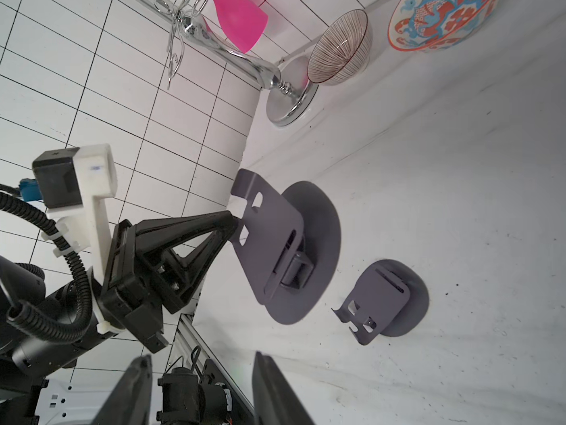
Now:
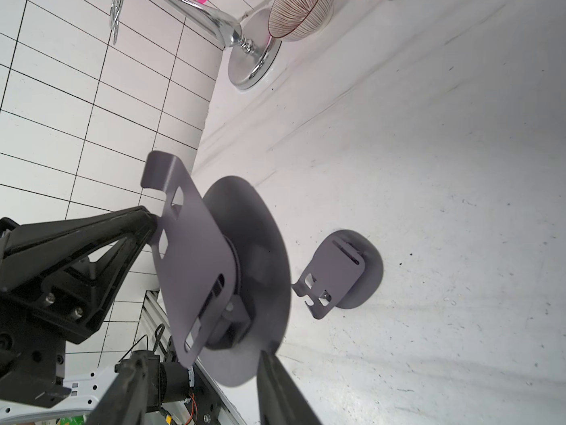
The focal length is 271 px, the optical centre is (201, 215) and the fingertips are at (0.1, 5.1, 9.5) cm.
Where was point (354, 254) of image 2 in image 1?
[398, 282]
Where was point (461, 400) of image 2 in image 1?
out of view
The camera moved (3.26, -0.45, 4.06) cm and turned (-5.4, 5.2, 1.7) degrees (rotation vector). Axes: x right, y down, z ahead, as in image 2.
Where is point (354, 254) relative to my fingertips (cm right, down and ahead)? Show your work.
In image 1: (398, 282)
Lens distortion: small
Without the rotation = (398, 282) rotated by (5.4, -5.2, -1.7) degrees = (361, 247)
Disparity in x = 361 - 354 = 7 px, too small to triangulate
Estimated depth ≈ 30.3 cm
Right of the camera ≈ 17.1 cm
Down from the camera ≈ 4.1 cm
From the fingertips = (right, down, depth) - fingertips = (17.1, 4.1, 30.3) - (0.1, 5.1, 9.5) = (17.0, -1.0, 20.8) cm
Between the fingers? no
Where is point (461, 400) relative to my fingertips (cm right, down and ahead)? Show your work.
In image 1: out of view, so can't triangulate
Estimated depth ≈ 22.3 cm
Right of the camera ≈ 21.5 cm
Down from the camera ≈ 14.3 cm
From the fingertips = (right, down, depth) - fingertips = (21.5, 14.3, 22.3) - (0.1, 5.1, 9.5) = (21.4, 9.2, 12.8) cm
Between the fingers? no
